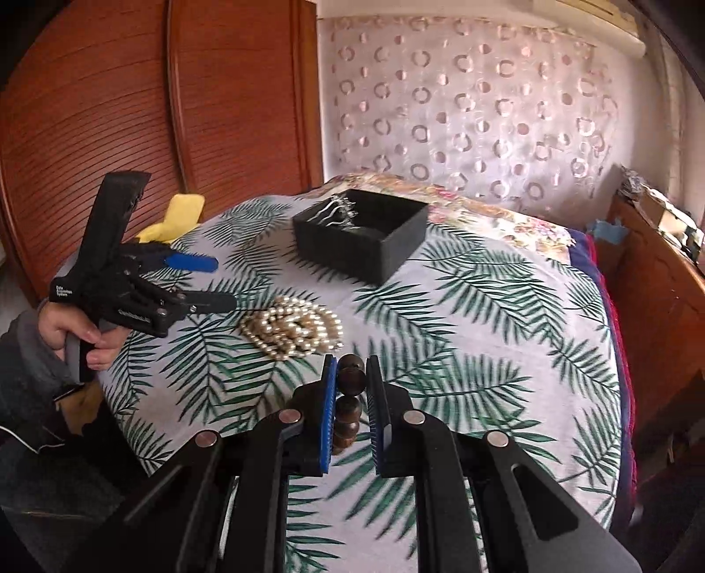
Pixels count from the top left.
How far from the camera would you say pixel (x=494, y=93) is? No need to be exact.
approximately 131 centimetres

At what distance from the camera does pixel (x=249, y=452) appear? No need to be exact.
approximately 6 centimetres

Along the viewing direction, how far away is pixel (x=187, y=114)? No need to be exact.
approximately 69 centimetres

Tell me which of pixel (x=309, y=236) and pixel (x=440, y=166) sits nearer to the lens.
pixel (x=309, y=236)

